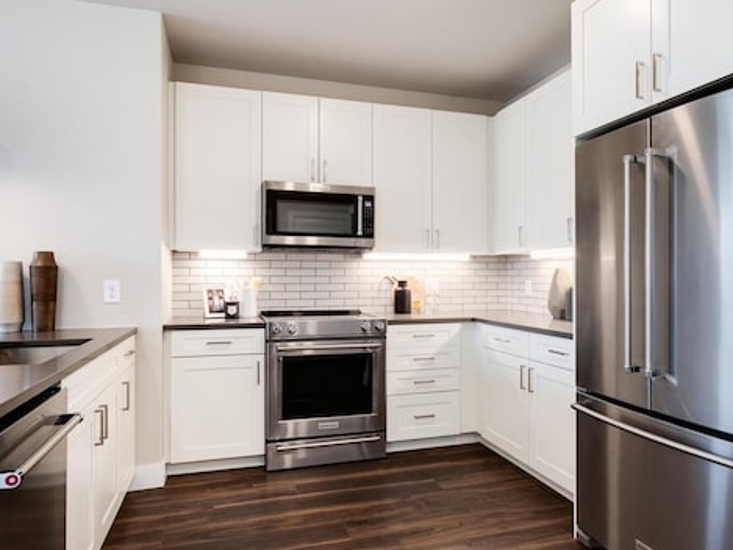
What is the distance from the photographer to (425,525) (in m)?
2.38

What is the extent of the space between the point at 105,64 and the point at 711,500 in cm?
345

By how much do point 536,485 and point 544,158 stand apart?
6.60 feet

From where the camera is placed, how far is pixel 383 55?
3.44 metres

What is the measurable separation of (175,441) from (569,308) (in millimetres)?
2604

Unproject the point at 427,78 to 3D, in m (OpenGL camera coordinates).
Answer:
(0.47, 1.51, -3.85)

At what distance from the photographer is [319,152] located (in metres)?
3.56

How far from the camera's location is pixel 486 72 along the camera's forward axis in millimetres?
3730

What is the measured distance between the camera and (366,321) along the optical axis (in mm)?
3262

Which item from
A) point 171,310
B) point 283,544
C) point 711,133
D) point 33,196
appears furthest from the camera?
point 171,310

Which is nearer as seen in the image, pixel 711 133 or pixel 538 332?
pixel 711 133

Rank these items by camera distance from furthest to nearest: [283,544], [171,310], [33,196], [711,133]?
1. [171,310]
2. [33,196]
3. [283,544]
4. [711,133]

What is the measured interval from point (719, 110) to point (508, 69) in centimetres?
233

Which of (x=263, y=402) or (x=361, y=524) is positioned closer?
(x=361, y=524)

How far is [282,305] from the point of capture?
3.77 meters

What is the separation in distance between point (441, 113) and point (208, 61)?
1.74 m

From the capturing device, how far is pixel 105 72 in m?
2.84

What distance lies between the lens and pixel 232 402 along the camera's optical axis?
3094 mm

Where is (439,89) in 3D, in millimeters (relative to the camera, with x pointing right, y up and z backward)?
(604, 1513, -4092)

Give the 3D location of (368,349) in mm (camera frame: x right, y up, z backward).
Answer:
(12, -494, -3279)

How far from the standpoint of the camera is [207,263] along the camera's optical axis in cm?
362

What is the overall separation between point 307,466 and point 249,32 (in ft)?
9.03

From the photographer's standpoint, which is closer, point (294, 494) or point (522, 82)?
point (294, 494)
